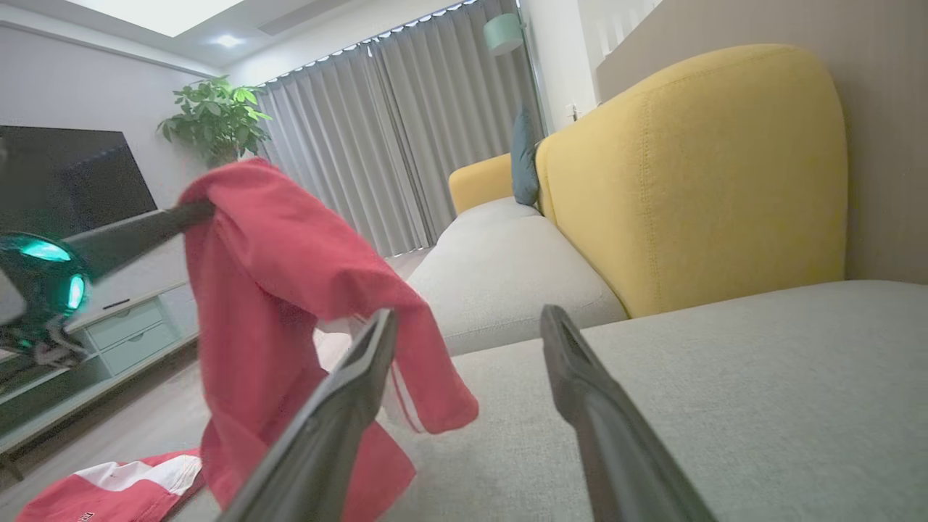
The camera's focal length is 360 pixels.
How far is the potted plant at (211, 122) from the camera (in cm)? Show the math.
Actual size: about 75.9 cm
Opposite edges: (165, 138), (255, 108)
Apparent size = sqrt((255 - 165)^2 + (138 - 108)^2) = 95 px
Distance from the camera = focal length * actual size / apparent size = 360 * 75.9 / 95 = 287.6 cm
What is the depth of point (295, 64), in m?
3.566
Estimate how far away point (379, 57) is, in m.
3.493
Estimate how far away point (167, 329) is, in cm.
216.1
